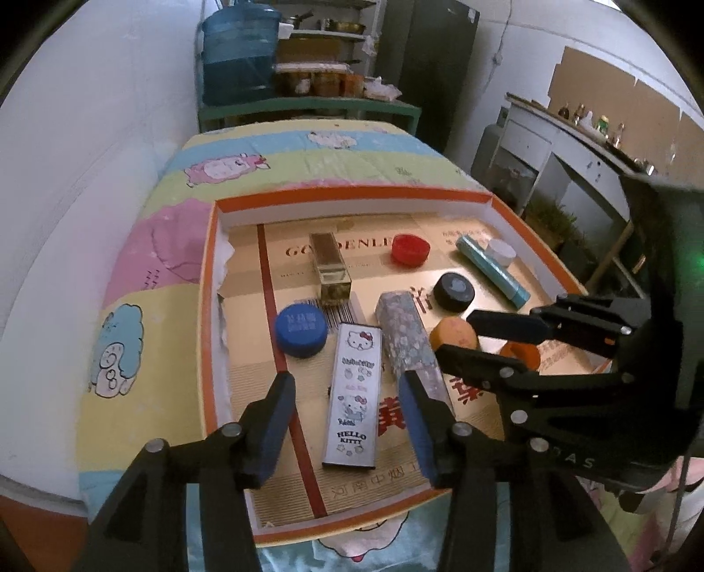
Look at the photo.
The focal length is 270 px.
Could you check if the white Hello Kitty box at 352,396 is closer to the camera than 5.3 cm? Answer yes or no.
no
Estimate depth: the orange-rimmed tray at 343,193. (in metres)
Somewhere near 0.225 m.
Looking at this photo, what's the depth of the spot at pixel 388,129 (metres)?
Its depth is about 0.524 m.
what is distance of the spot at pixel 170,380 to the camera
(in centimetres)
Its depth is about 12.8 cm.
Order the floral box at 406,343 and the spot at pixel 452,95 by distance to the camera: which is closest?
The floral box at 406,343 is nearer the lens.
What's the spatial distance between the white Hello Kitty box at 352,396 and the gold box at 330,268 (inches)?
Looks like 3.0 in.
